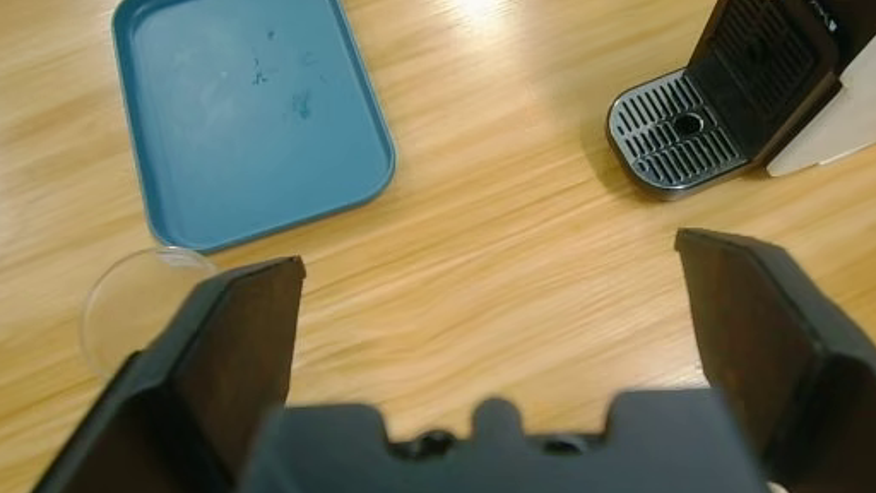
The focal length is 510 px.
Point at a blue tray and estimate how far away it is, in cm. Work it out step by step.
Location: (255, 118)
Edges: (131, 132), (362, 63)
Size in pixels = √((362 − 131)² + (132 − 63)²) = 241 px
Real size ≈ 17.0 cm
Distance = focal length × real size ÷ size in pixels = 510 × 17.0 ÷ 241 = 36.0 cm
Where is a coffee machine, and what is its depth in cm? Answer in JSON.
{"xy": [864, 14], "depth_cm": 22.5}
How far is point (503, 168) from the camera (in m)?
0.360
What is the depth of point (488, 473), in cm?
5.1
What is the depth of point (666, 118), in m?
0.346
